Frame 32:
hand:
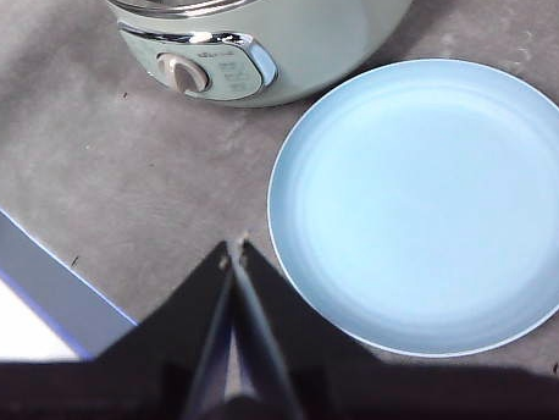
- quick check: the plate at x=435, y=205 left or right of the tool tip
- Right.
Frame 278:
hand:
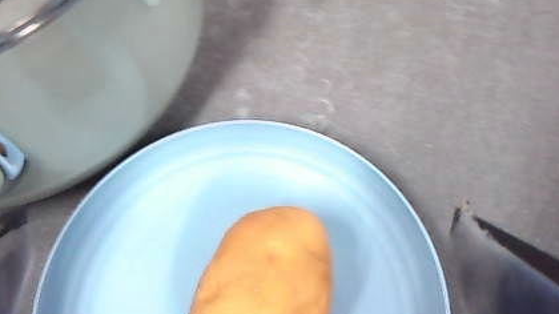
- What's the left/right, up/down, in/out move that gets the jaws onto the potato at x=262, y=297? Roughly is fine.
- 0 in right / 4 in down / 4 in forward.
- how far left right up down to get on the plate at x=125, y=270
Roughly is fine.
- 2 in left / 5 in down.
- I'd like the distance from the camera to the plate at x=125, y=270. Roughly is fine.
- ~13 in.
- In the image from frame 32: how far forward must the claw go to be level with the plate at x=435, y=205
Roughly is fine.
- ~8 in.
